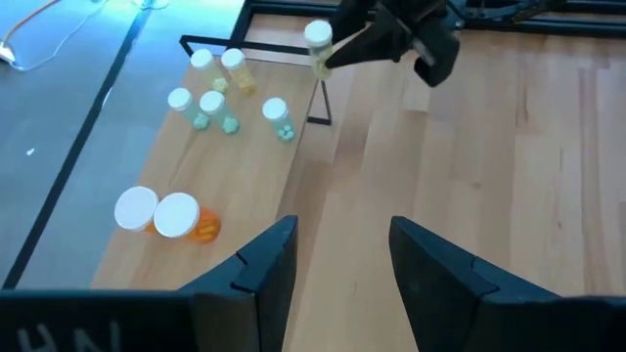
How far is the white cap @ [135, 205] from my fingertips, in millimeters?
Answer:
About 291 millimetres
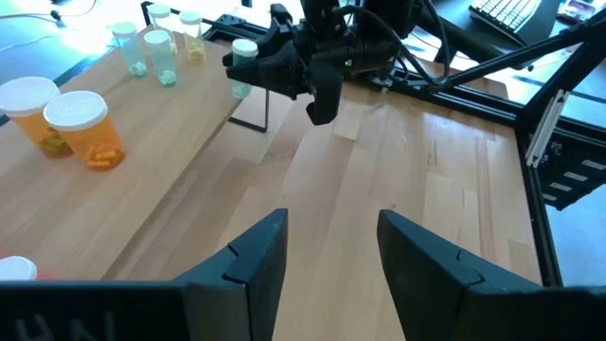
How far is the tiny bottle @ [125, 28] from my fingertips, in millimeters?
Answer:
About 358 millimetres
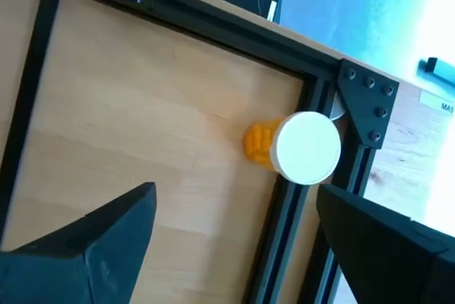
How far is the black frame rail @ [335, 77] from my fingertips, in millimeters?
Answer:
About 162 millimetres
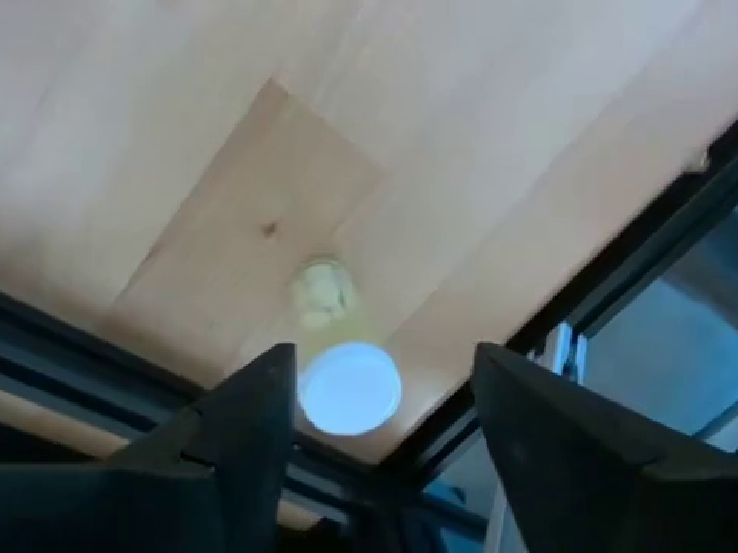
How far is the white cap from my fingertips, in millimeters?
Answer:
About 20 millimetres
